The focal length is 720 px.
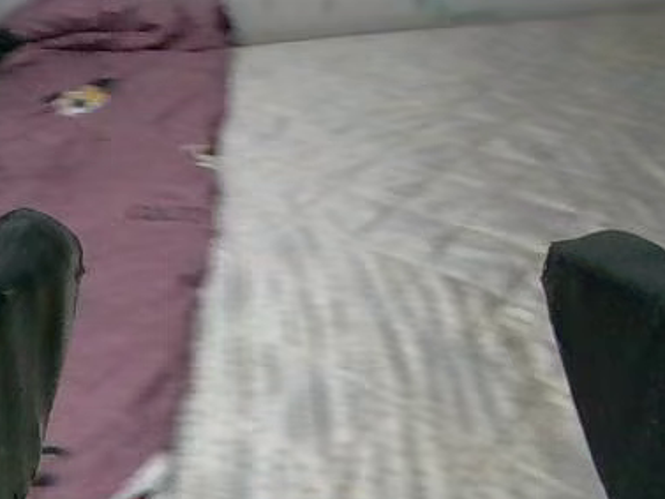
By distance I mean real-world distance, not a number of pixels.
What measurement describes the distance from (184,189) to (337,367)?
353 mm

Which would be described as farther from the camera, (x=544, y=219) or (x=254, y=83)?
(x=254, y=83)

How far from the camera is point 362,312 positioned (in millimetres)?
745

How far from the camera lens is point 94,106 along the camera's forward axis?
112.9 centimetres

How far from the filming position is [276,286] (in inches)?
30.82

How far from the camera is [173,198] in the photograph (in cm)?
89.6

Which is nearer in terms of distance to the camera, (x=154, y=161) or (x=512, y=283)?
(x=512, y=283)

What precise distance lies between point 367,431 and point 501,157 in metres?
0.512

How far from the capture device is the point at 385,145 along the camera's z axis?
3.429 feet

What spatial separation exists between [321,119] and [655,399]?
3.512 ft

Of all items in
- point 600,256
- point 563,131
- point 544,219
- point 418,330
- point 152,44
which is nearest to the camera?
point 600,256

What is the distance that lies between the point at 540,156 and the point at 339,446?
56.3 cm

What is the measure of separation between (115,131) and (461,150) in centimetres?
50.8

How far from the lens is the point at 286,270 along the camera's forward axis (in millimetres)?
806

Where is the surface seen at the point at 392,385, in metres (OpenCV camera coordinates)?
(0.053, 0.122, 0.665)

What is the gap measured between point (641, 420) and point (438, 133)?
1.011 m

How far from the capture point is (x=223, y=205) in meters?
0.921

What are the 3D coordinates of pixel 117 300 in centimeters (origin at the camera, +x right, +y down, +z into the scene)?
(-22.6, 5.4, 73.9)

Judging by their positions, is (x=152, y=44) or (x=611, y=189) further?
(x=152, y=44)

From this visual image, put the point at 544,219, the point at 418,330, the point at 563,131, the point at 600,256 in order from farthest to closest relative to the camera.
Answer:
the point at 563,131 > the point at 544,219 > the point at 418,330 > the point at 600,256

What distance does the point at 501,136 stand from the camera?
1.052 meters

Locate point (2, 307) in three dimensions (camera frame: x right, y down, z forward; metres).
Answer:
(-0.033, 0.006, 0.069)

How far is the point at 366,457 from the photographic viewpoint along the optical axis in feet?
1.965
